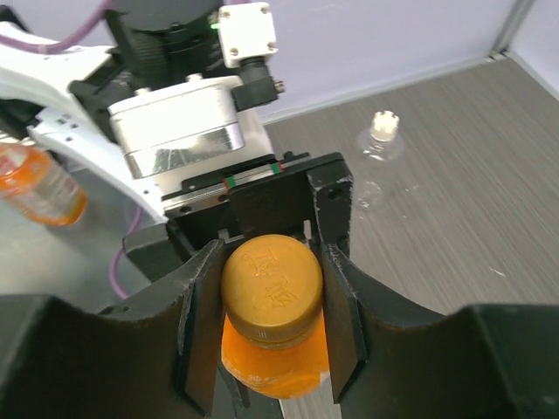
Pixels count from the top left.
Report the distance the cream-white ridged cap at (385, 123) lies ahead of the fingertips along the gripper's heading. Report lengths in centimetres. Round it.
29

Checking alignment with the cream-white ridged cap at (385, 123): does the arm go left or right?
right

